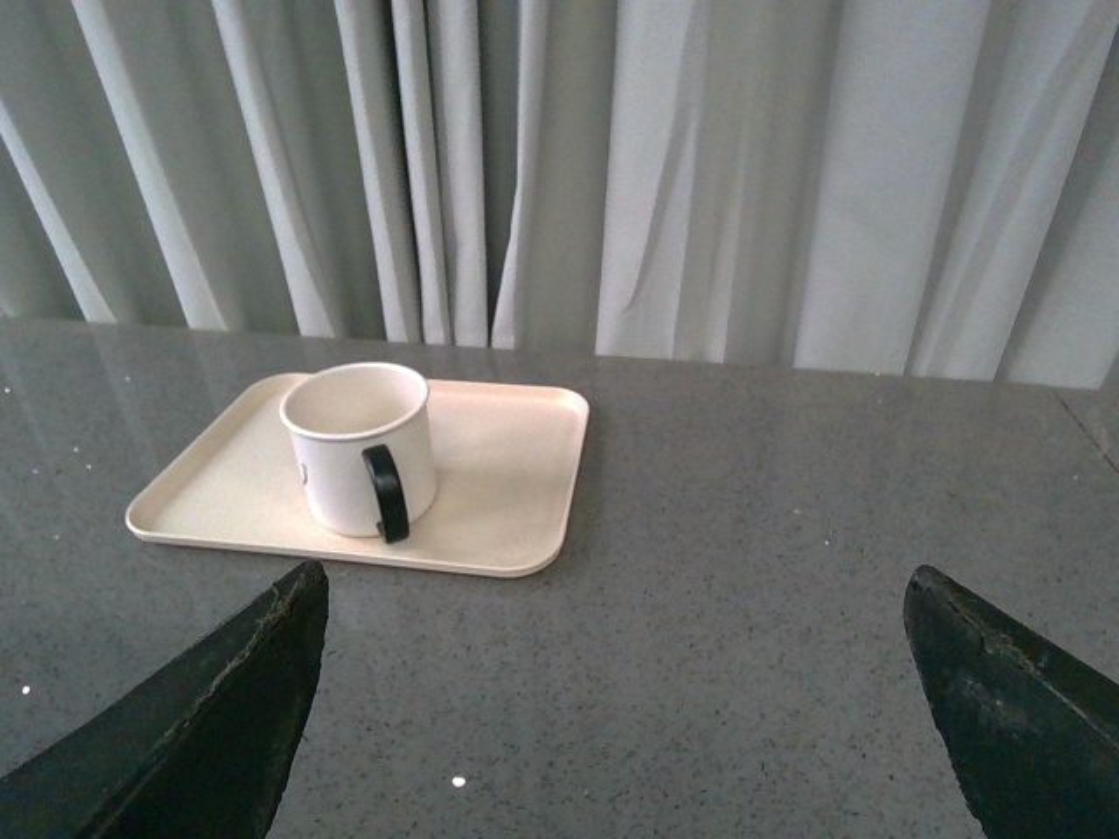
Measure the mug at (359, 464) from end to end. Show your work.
True span ≈ 12.1 cm
Edge pixels: (351, 363), (365, 536)
Apparent span = √((365 - 351)² + (536 - 363)²) = 174 px
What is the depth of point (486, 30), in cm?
55.5
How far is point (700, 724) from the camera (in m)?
0.346
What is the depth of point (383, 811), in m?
0.311
